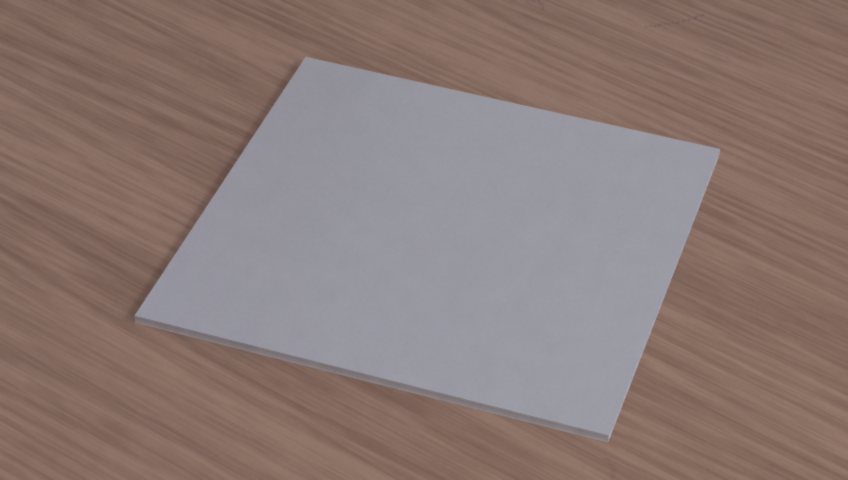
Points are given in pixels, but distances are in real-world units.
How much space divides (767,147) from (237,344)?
143mm

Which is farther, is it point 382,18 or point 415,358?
point 382,18

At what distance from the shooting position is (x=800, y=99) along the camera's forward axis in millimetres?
568

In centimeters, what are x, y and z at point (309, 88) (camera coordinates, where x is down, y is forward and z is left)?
(-3.6, 56.0, 2.7)

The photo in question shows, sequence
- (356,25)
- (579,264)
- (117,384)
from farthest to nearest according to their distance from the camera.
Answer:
(356,25), (579,264), (117,384)

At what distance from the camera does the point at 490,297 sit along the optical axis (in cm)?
50.2

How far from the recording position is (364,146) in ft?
1.780

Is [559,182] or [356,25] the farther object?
[356,25]

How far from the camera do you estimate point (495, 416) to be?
1.562 feet

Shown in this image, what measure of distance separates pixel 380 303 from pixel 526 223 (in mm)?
43

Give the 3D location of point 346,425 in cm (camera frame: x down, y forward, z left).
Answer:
(3.7, 47.2, 1.6)

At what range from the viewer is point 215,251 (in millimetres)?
510

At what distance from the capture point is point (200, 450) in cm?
46.5

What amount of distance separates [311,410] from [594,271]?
7.5 centimetres

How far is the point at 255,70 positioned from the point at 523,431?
138 millimetres

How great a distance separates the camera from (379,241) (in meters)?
0.515

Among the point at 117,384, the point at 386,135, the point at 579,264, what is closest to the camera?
the point at 117,384

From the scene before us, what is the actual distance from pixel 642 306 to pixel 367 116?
8.9cm

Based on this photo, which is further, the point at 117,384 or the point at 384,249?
the point at 384,249

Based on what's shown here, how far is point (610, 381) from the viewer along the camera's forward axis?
483 mm

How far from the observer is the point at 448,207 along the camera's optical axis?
526mm

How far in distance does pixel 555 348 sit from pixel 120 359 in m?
0.090

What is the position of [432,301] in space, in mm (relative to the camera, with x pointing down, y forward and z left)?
(13, 500, -2)
